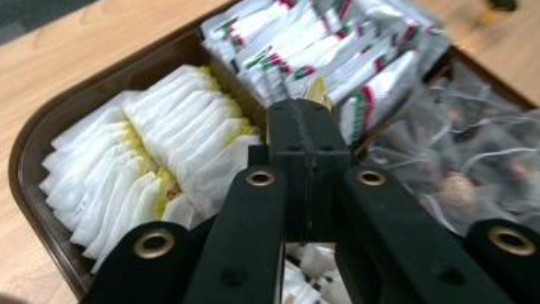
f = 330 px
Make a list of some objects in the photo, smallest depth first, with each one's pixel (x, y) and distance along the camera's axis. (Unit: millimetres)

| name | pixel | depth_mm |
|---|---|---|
| white tea bag | [122, 224] | 169 |
| white tea bag | [71, 211] | 170 |
| white tea bag | [59, 160] | 177 |
| white tea bag | [151, 205] | 179 |
| white tea bag | [119, 178] | 180 |
| white tea bag | [181, 211] | 181 |
| white paper packet | [361, 113] | 189 |
| white tea bag | [188, 142] | 192 |
| white tea bag | [208, 187] | 192 |
| white tea bag | [107, 113] | 195 |
| white tea bag | [215, 142] | 197 |
| white paper packet | [352, 76] | 202 |

